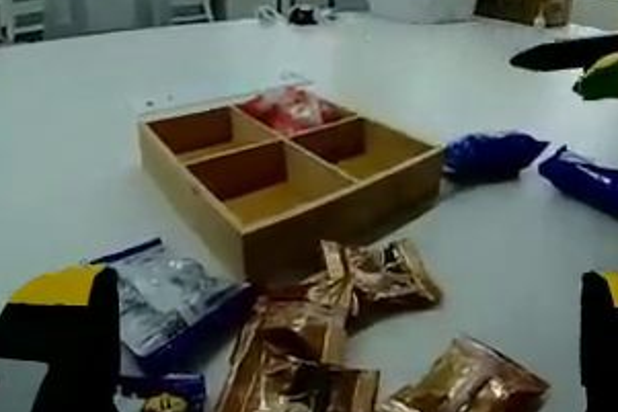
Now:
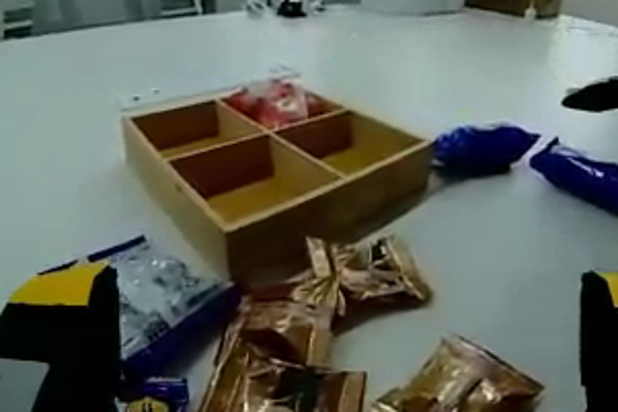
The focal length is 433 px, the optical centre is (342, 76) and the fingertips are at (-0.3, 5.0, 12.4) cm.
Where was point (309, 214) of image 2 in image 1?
[323, 217]
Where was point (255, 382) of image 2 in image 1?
[271, 379]
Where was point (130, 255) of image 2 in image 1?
[145, 256]
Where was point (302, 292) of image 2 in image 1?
[317, 292]
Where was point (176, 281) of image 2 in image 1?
[194, 281]
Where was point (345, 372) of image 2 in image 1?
[359, 369]
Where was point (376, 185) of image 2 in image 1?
[389, 190]
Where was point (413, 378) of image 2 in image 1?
[424, 376]
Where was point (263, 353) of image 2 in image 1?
[280, 351]
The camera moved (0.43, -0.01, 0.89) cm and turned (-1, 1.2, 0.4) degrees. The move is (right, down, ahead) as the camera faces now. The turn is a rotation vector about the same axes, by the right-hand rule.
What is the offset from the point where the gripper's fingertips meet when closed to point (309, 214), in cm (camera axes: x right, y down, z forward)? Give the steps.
Same point in image 1: (323, 217)
Lens distortion: small
With the camera's turn undone = (323, 217) rotated by (1, -1.2, -0.4) degrees = (315, 209)
Disparity in x = 315 - 309 = 6 px, too small to triangulate
Depth by eye: about 27.8 cm
Right of the camera: about -2.2 cm
Down from the camera: about 9.2 cm
From the fingertips = (right, down, depth) - fingertips = (-2.2, 9.2, 27.8) - (-0.3, 5.0, 12.4) = (-1.9, 4.2, 15.4) cm
If I closed now, would that point be between the fingertips? no
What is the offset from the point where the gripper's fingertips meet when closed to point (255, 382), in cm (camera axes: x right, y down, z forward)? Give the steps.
Same point in image 1: (271, 379)
Lens distortion: too large to triangulate
Depth by eye: about 16.5 cm
Right of the camera: about -4.1 cm
Down from the camera: about 14.6 cm
From the fingertips = (right, down, depth) - fingertips = (-4.1, 14.6, 16.5) - (-0.3, 5.0, 12.4) = (-3.8, 9.6, 4.1) cm
If I closed now, would that point be between the fingertips? no
